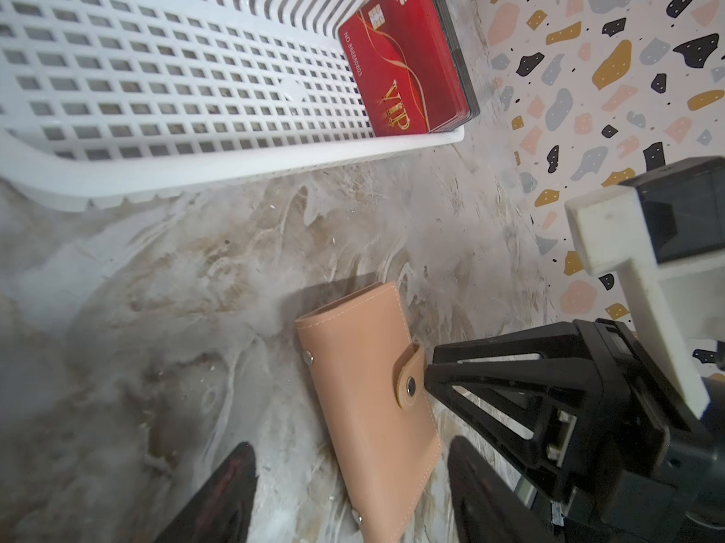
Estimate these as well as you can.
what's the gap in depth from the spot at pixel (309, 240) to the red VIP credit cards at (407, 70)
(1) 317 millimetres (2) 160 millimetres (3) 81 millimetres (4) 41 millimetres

4

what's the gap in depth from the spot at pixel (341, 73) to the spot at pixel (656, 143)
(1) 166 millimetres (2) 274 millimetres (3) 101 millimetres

2

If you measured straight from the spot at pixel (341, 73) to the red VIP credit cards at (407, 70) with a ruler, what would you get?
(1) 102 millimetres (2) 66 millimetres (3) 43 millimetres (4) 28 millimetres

3

